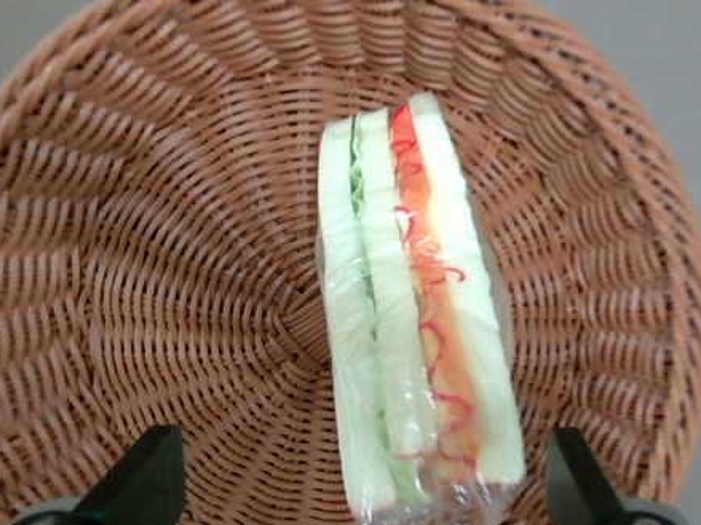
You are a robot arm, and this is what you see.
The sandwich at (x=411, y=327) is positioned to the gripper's right.
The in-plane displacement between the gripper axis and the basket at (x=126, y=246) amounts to 11.3 centimeters to the left and 3.1 centimeters up.
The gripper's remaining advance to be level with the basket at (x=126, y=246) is 11.2 centimeters.
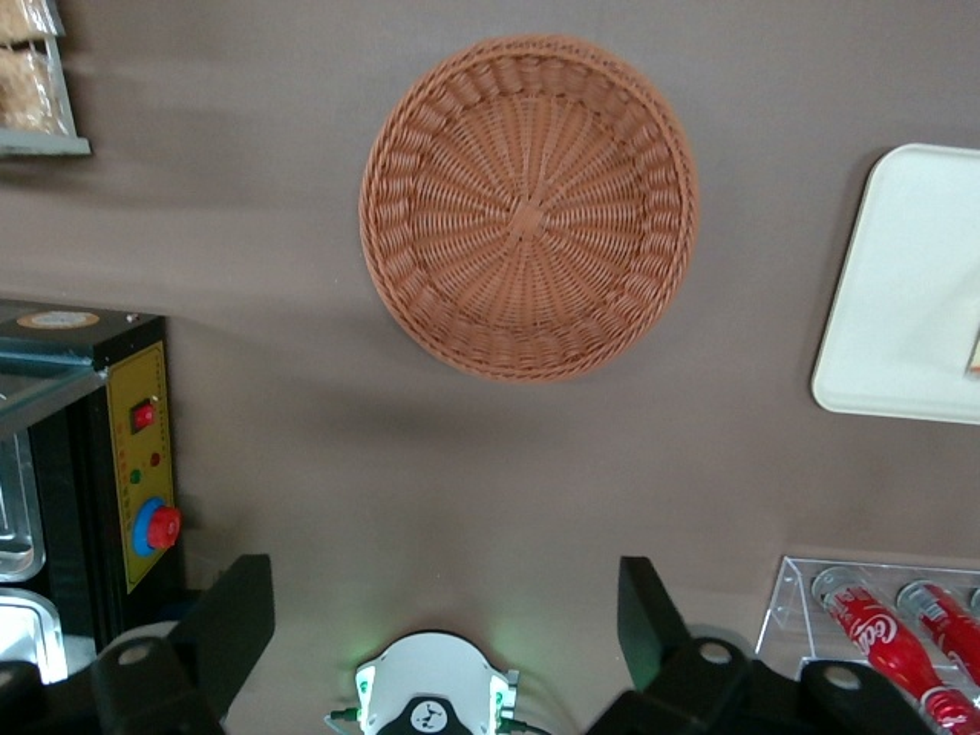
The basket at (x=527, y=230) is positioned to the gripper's right.
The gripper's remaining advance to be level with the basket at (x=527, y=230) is 42.3 centimeters.
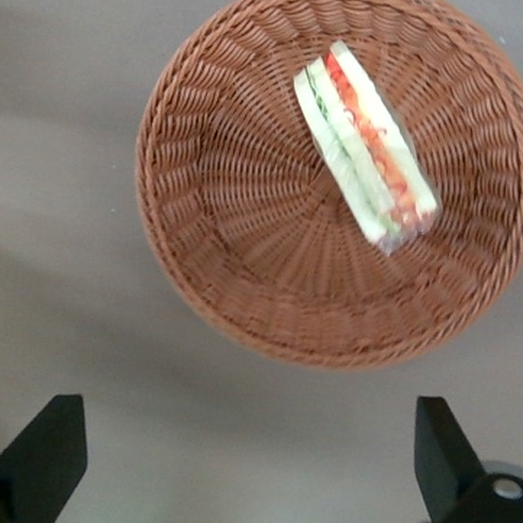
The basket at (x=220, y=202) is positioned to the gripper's left.
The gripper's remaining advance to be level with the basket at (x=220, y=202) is 30.9 centimeters.
